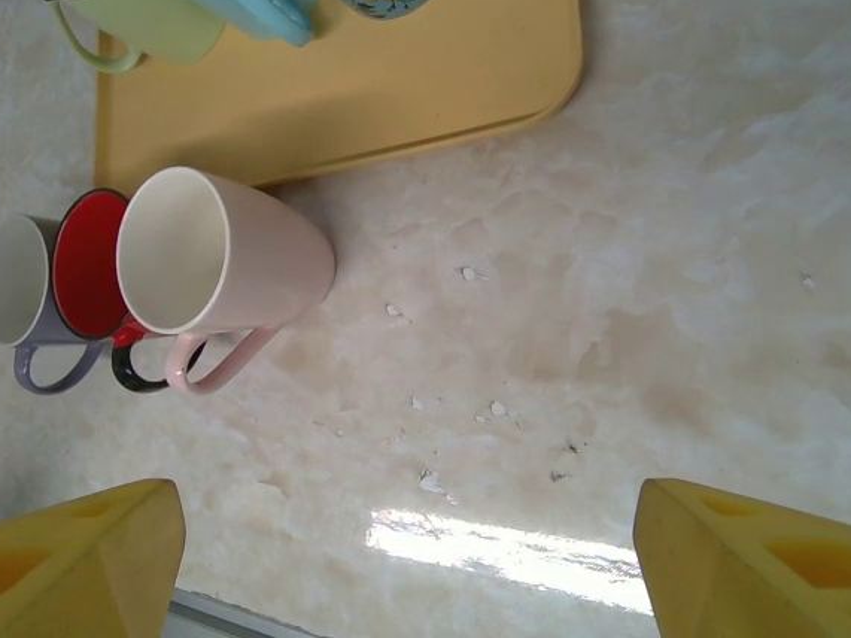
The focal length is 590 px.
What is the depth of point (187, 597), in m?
0.404
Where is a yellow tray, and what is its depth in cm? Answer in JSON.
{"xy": [483, 63], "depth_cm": 31.8}
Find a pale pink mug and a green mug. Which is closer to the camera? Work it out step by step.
Pale pink mug: pixel (234, 276), depth ≈ 27.0 cm
Green mug: pixel (142, 11), depth ≈ 37.5 cm
Comparison: 27.0 < 37.5
Answer: pale pink mug
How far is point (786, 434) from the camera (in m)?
0.244
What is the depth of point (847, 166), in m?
0.240
